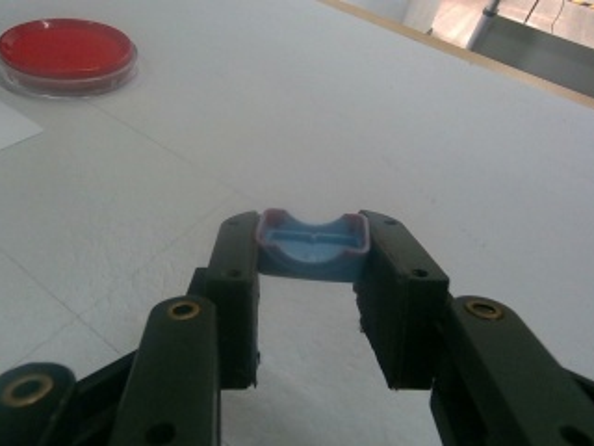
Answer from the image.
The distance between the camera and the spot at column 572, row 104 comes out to 357mm.
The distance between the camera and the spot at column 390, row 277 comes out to 76mm.
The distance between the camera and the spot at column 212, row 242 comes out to 174mm.
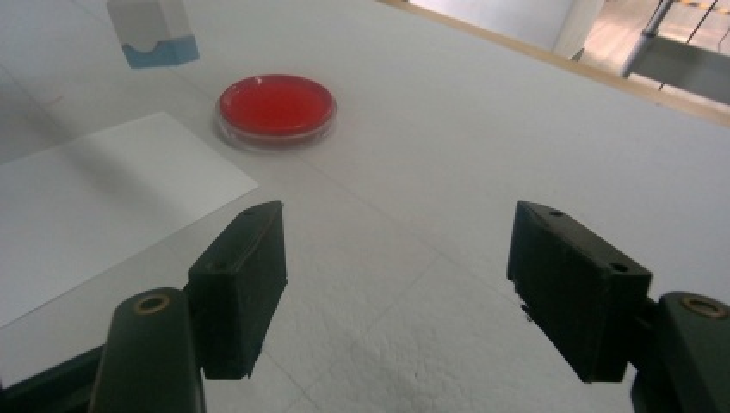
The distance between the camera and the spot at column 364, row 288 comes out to 170mm.
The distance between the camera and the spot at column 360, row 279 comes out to 172mm.
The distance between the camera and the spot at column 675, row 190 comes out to 246mm.
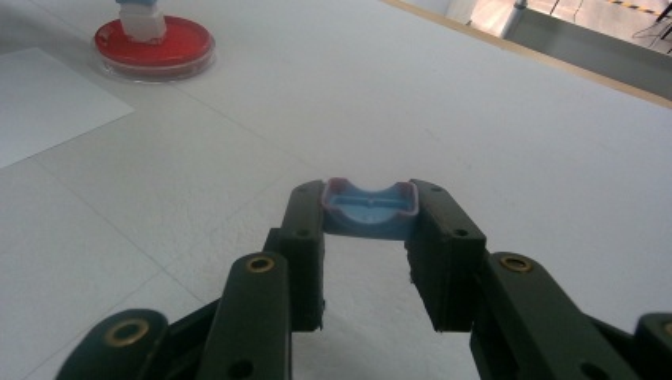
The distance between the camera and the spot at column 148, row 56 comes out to 227mm.
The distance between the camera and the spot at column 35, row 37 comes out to 247mm.
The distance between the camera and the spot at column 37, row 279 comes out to 130mm.
